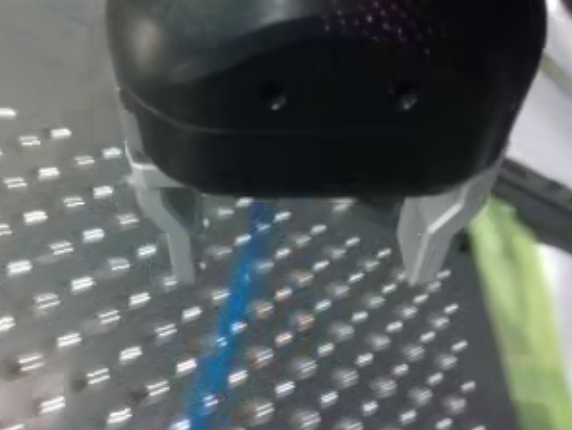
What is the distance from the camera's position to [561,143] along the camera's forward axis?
1.644ft

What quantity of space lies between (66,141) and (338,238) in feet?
0.42

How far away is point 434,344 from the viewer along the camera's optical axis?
0.27 metres

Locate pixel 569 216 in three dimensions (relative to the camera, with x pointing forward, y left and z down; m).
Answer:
(0.445, -0.210, 0.002)

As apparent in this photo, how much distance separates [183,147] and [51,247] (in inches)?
4.58

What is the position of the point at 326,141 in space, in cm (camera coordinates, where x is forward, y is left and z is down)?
(9.4, -0.6, -1.2)

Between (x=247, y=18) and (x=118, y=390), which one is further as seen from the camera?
(x=118, y=390)

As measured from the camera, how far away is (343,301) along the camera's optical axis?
25.4 centimetres

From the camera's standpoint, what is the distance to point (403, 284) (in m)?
0.28

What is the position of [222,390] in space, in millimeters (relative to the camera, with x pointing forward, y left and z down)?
(198, 22, 60)

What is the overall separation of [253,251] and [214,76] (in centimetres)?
16.1

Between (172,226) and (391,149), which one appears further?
(172,226)

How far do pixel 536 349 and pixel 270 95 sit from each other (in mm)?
280

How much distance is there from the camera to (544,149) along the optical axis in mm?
472

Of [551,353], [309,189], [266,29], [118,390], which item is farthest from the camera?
[551,353]

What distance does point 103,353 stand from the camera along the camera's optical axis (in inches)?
7.14

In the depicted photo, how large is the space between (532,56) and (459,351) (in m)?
0.21

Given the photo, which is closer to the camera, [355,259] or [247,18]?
[247,18]

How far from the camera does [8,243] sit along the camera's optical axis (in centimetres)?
18.4

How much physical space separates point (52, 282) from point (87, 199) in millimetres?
37

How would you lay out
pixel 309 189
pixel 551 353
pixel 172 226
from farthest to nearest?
pixel 551 353 → pixel 172 226 → pixel 309 189

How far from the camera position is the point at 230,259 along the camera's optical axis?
23.2 centimetres

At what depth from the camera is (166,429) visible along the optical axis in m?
0.18
